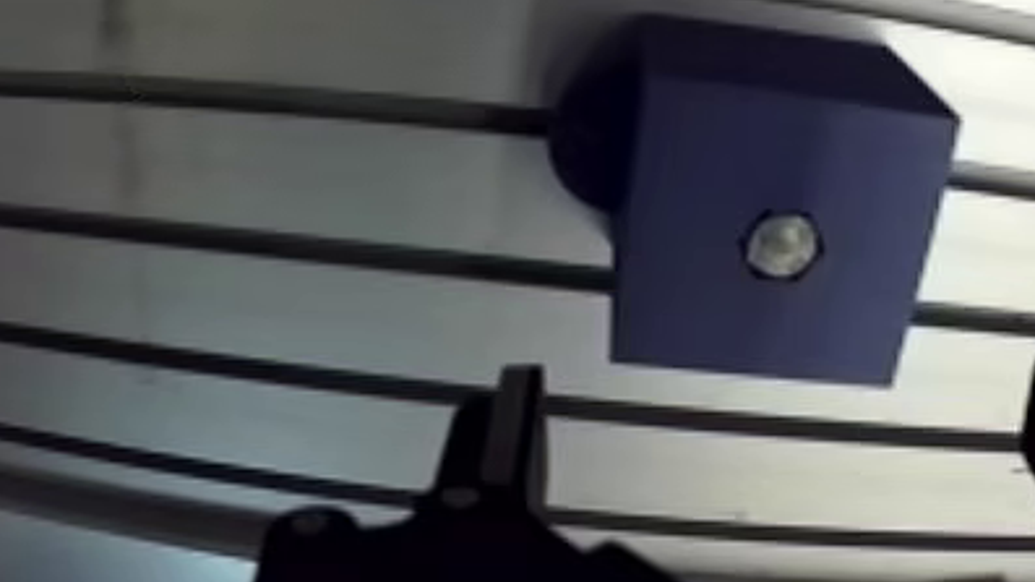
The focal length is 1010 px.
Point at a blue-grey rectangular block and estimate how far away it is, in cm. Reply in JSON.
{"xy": [793, 126], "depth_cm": 22.3}
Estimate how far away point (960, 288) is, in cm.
31.9
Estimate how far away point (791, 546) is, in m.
0.372
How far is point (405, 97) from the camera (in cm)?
29.9
